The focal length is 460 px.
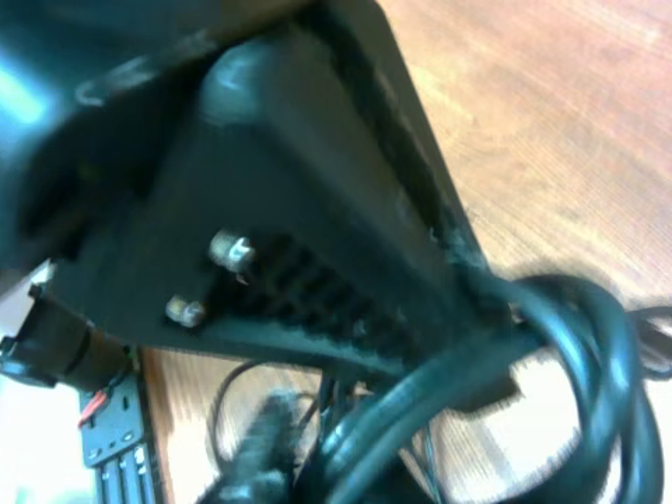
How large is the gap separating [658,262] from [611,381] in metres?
0.432

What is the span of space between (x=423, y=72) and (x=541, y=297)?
63.7 centimetres

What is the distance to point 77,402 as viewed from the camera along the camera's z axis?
18.85 inches

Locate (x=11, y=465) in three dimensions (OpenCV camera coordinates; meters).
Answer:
(-0.972, 0.641, 1.338)

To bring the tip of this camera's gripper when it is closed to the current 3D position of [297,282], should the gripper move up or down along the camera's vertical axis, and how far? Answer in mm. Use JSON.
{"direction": "up", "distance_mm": 29}

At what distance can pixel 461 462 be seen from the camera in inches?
14.78

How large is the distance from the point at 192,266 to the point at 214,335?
2.2cm

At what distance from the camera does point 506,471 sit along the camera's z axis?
364 mm

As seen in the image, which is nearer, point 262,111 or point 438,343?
point 262,111

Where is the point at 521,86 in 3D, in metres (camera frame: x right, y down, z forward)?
(0.236, -0.212, 0.578)

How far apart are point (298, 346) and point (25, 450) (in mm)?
1671

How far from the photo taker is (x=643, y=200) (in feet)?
1.480

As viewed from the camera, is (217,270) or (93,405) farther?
(93,405)

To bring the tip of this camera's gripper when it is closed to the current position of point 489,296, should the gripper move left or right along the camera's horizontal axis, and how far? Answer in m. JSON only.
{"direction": "right", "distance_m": 0.028}

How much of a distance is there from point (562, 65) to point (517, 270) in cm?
30.8

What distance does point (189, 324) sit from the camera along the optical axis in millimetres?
80

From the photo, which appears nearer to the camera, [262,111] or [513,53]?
[262,111]

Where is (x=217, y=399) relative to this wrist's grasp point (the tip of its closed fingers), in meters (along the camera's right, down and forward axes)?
(-0.120, 0.118, 0.371)

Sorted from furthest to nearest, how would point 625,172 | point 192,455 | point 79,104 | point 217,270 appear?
point 625,172, point 192,455, point 217,270, point 79,104

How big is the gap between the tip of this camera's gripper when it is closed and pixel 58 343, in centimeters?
39.0

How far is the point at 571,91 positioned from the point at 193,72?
61.4 cm

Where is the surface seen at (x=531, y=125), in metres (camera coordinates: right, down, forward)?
(0.232, -0.150, 0.539)

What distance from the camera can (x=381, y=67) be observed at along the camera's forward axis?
0.230 feet

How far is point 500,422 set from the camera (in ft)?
1.258

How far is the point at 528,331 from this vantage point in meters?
0.076

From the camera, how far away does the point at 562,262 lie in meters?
0.440

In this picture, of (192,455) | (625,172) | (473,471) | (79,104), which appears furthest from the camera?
(625,172)
